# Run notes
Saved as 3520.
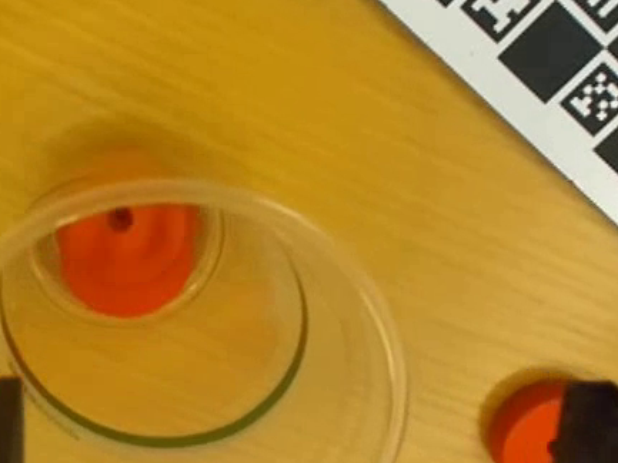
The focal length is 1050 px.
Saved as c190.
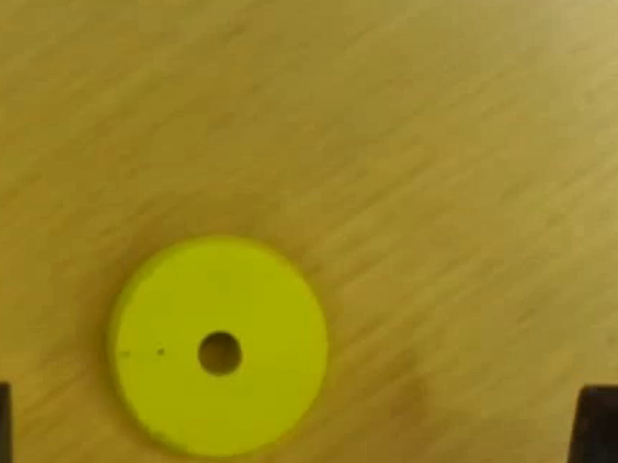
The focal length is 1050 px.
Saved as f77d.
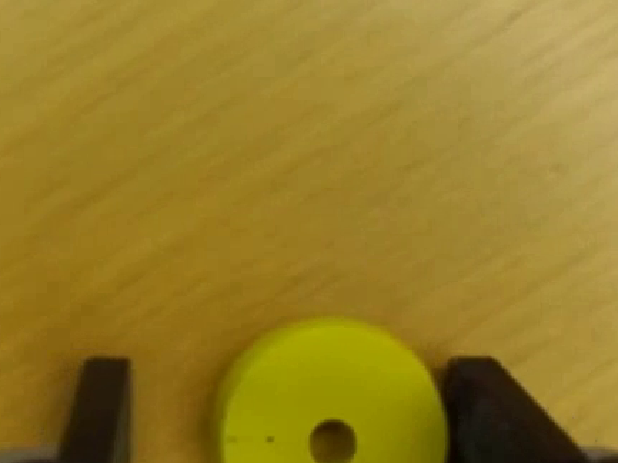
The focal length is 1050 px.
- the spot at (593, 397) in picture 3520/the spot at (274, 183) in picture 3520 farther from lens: the spot at (274, 183) in picture 3520
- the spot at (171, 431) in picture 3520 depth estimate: 320 mm
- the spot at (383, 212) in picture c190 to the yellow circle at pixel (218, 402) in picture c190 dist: 45 mm
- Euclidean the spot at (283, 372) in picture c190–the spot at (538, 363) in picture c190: 50 mm
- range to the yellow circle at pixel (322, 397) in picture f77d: 165 mm
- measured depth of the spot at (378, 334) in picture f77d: 167 mm
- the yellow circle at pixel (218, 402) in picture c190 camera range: 174 mm
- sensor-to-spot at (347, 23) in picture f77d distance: 176 mm
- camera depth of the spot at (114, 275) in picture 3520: 269 mm
